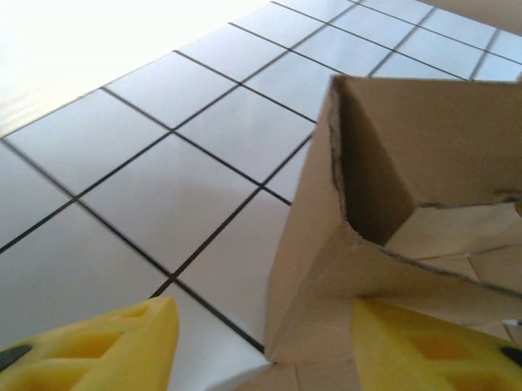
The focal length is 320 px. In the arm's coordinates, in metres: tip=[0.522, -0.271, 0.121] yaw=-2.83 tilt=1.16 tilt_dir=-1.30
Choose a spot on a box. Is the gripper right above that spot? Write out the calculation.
Box: pixel (409, 195)
Spot straight below the gripper: (246, 384)
Offset right in the picture ≈ 0.026 m
Offset up in the picture ≈ 0.009 m
Picture right, in the arm's axes = (cos(yaw), sin(yaw)) = (cos(-2.83), sin(-2.83)) = (-0.952, -0.307)
Picture up, in the arm's axes = (-sin(yaw), cos(yaw)) = (0.307, -0.952)
Move = offset right × picture right + offset up × picture up = 0.026 × (-0.952, -0.307) + 0.009 × (0.307, -0.952) = (-0.022, -0.017) m
New position = tip + move = (0.522, -0.271) + (-0.022, -0.017) = (0.500, -0.288) m
Distance to move = √((-0.022)² + (-0.017)²) = 0.028 m
Lined up (within 0.02 m)? 0.028 ≥ 0.02, so no
